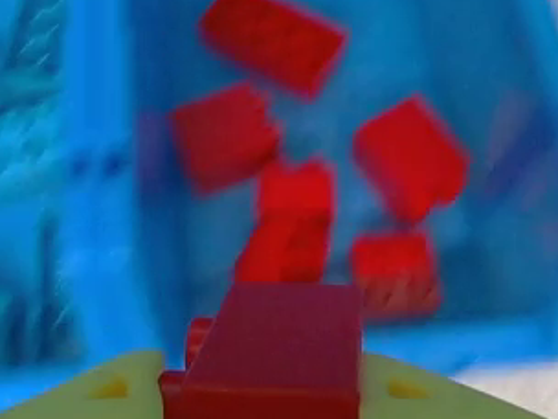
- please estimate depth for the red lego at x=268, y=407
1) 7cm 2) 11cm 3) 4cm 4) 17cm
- 1
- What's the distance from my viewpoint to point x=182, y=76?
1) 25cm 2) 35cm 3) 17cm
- 2
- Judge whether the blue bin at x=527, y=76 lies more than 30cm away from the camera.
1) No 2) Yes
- 1
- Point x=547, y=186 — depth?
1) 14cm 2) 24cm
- 2
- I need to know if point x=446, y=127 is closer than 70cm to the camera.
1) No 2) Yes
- 2
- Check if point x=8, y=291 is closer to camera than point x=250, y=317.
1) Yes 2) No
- 2
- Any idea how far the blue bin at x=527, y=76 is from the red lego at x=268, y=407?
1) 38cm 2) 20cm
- 2
